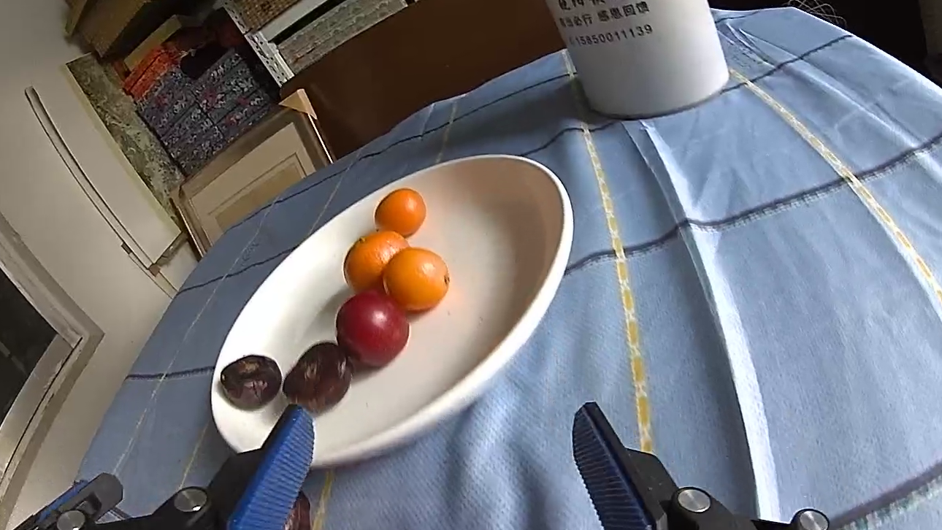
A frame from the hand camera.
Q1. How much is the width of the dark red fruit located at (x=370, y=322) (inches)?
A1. 1.6

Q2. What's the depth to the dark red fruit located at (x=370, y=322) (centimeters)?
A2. 23.3

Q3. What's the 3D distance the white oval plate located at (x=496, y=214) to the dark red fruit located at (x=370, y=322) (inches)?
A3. 4.8

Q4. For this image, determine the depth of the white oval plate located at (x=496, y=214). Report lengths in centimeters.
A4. 30.2

